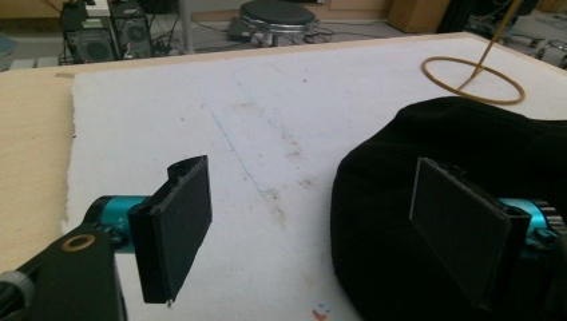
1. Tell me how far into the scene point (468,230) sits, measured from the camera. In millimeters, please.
It's roughly 76 millimeters from the lens.
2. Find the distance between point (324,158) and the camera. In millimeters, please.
Close to 284 millimeters.
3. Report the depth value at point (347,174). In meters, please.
I'd estimate 0.223 meters.
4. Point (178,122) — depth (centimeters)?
Maybe 30.0 centimeters.
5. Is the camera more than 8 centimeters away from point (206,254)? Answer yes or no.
Yes.
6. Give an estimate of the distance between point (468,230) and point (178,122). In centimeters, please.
It comes to 27.9 centimeters.
